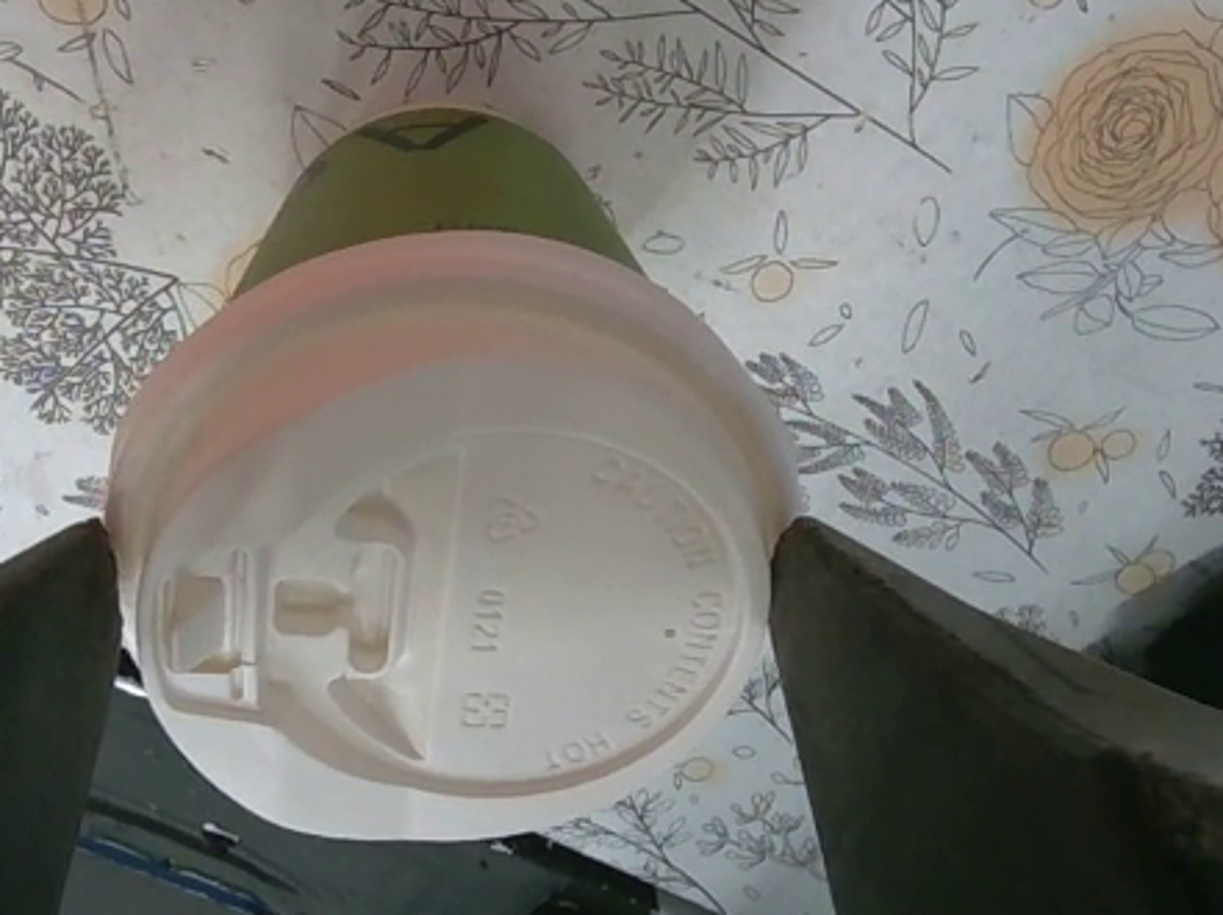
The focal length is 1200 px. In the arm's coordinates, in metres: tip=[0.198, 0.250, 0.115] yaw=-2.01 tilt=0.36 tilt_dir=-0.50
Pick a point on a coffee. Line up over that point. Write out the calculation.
Coffee: at (450, 553)
Spot straight below the gripper: (443, 546)
Offset right in the image ≈ 0.001 m
Offset up in the image ≈ 0.007 m
Image right, in the arm's axes = (cos(yaw), sin(yaw)) = (cos(-2.01), sin(-2.01)) = (-0.425, -0.905)
Image up, in the arm's axes = (-sin(yaw), cos(yaw)) = (0.905, -0.425)
Move = offset right * image right + offset up * image up = 0.001 * (-0.425, -0.905) + 0.007 * (0.905, -0.425) = (0.006, -0.004) m
Target = tip + move = (0.198, 0.250) + (0.006, -0.004) = (0.204, 0.246) m
Length of the move = sqrt(0.006^2 + (-0.004)^2) = 0.007 m
Lined up before the move (within 0.02 m)? 0.007 < 0.02, so yes
